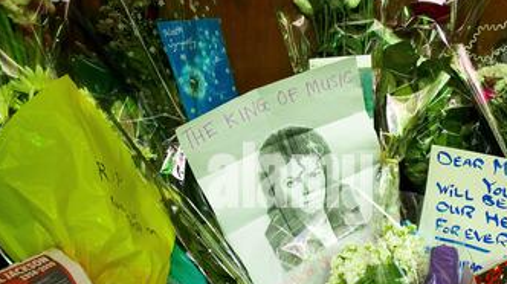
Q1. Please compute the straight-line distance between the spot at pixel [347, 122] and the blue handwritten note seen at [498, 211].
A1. ~26.9 cm

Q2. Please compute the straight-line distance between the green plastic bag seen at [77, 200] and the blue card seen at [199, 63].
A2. ~35.1 cm

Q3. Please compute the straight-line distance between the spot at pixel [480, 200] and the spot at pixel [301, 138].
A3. ~28.9 cm

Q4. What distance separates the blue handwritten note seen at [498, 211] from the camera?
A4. ~135.4 cm

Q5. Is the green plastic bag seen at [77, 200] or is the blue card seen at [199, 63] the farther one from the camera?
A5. the blue card

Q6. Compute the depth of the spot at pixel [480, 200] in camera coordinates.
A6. ~136.2 cm

